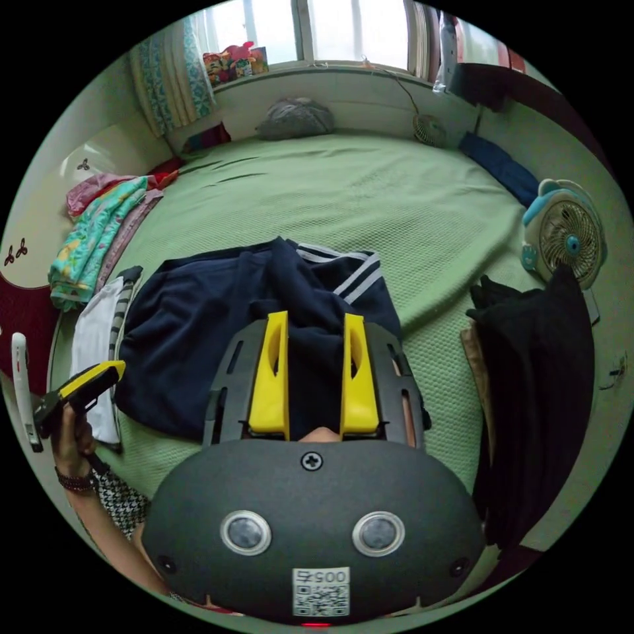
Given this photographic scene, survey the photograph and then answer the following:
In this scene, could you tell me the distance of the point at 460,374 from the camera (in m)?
0.20

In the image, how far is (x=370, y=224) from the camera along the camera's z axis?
31.1cm

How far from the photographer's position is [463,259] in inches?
10.21

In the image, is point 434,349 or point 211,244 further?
point 211,244

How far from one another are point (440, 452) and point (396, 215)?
41.3 cm

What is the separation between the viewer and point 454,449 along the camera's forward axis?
0.16 metres

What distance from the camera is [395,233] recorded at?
0.30 m

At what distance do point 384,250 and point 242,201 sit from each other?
368mm

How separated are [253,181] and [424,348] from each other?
23.81 inches

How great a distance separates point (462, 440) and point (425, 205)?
0.48m

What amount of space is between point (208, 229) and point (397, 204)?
43.3cm

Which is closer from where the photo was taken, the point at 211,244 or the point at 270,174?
the point at 211,244

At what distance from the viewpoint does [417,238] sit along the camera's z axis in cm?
29.9

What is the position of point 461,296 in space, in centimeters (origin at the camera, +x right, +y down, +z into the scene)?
(22.4, -4.0, 23.7)

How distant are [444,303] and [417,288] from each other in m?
0.05

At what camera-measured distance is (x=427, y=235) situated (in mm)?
301

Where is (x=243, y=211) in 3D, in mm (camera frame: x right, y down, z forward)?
(-176, -255, 364)

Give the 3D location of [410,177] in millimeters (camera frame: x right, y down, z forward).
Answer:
(283, -445, 424)

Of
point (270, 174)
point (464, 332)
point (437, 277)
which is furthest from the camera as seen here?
point (270, 174)

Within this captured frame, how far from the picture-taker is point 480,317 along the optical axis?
0.576 feet

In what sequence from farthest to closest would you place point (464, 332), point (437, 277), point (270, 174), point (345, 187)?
point (270, 174)
point (345, 187)
point (437, 277)
point (464, 332)

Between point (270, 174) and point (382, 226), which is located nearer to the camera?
point (382, 226)

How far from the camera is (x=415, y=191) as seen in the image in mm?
380
